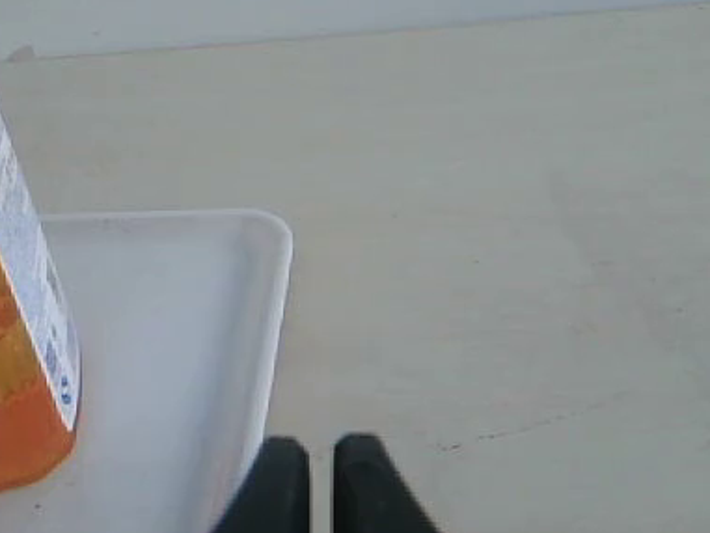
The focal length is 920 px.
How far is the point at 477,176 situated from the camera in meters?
0.514

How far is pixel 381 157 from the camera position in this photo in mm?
536

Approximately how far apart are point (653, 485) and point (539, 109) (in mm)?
295

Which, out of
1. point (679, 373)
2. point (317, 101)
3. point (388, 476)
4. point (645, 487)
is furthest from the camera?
point (317, 101)

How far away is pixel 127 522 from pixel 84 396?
74 mm

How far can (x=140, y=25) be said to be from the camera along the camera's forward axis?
26.70 inches

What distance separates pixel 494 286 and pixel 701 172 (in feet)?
0.493

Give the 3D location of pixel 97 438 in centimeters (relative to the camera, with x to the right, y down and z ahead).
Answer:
(-10.3, 6.9, 36.8)

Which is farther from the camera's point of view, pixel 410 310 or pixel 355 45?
pixel 355 45

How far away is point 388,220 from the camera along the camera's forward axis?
48.3cm

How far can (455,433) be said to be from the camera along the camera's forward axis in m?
0.361

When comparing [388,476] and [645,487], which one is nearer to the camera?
[388,476]

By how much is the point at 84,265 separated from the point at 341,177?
151 millimetres

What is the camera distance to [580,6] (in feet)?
2.238

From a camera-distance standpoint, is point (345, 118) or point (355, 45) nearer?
point (345, 118)

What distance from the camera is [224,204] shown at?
0.506 m

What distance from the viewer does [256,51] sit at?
0.677 meters

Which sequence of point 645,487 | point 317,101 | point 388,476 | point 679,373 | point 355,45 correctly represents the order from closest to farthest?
point 388,476 < point 645,487 < point 679,373 < point 317,101 < point 355,45

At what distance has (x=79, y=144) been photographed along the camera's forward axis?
574 millimetres

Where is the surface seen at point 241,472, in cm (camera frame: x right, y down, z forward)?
(-4.3, 7.8, 34.7)

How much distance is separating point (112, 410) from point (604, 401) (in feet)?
0.657

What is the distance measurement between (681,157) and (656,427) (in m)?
0.209

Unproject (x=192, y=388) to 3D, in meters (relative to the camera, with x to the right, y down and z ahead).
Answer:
(-0.069, 0.052, 0.388)
